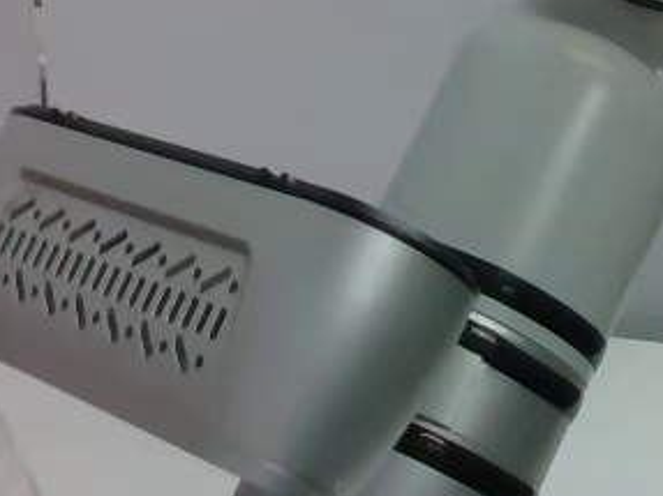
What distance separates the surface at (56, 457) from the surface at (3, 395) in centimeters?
7.8 centimetres
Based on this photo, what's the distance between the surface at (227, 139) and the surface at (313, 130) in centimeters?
5.2 centimetres
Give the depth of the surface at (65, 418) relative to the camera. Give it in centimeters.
69.5 centimetres
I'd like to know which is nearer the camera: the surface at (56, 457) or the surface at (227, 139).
the surface at (56, 457)
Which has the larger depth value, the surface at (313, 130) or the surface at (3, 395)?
the surface at (313, 130)
